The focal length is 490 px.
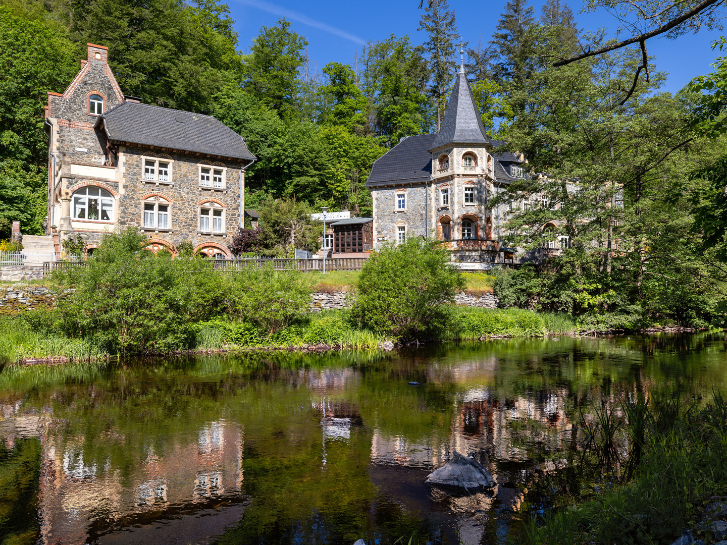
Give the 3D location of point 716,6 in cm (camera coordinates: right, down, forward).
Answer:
(388, -293, 545)

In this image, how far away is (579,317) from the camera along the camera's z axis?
27604 millimetres

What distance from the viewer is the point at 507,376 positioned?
14.9m

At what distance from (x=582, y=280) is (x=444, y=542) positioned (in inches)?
971

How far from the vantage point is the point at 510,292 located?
29.0m

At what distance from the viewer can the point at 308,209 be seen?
34833 mm

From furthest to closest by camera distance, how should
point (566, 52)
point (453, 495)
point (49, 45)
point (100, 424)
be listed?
point (49, 45)
point (566, 52)
point (100, 424)
point (453, 495)

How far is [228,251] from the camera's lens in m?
34.5

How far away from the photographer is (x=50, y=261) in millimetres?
22311

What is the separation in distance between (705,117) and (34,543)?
1209cm

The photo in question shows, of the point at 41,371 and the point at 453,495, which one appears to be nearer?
the point at 453,495

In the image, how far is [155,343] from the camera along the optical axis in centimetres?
1795

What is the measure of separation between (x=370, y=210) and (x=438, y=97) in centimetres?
1599

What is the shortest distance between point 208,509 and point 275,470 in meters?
1.48

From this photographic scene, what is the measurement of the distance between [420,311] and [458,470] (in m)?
14.5

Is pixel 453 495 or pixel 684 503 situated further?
pixel 453 495

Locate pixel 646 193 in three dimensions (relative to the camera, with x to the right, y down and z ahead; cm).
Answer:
(1714, -479, 2991)

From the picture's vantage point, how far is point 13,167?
120 ft

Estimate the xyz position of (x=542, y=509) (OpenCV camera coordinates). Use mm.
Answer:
(2208, 2933, 6080)

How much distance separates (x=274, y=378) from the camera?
1468 centimetres

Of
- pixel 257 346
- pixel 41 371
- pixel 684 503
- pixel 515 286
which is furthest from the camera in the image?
pixel 515 286

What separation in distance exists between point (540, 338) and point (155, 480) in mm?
21422

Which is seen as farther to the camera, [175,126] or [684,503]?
[175,126]
